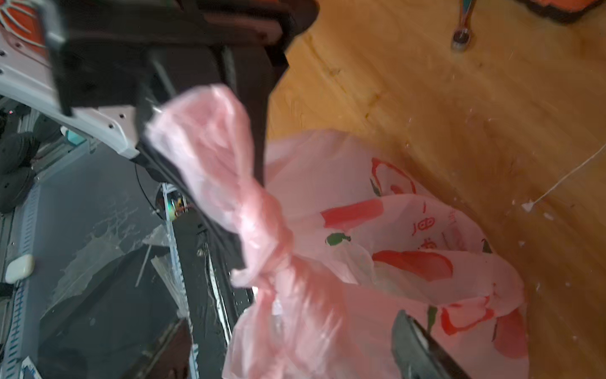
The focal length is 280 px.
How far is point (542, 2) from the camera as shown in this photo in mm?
410

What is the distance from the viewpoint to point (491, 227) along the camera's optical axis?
0.35 meters

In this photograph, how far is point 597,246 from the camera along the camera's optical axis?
31.8 centimetres

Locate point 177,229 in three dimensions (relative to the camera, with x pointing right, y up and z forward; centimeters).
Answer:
(-22.5, -6.5, 50.0)

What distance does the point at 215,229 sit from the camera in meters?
0.11

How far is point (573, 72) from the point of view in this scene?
0.39 metres

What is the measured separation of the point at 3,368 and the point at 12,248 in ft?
0.81

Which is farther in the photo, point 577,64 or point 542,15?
point 542,15

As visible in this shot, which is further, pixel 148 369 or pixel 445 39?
pixel 445 39

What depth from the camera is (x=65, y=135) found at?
0.72 meters

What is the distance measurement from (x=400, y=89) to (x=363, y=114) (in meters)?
0.07

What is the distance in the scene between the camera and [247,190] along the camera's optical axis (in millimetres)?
104

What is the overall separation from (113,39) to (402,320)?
137 mm

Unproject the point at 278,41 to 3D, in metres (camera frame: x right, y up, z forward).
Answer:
(-0.013, 0.072, 0.143)

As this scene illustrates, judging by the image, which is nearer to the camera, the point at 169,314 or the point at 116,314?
the point at 169,314

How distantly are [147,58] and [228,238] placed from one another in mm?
73

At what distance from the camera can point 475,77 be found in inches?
17.00
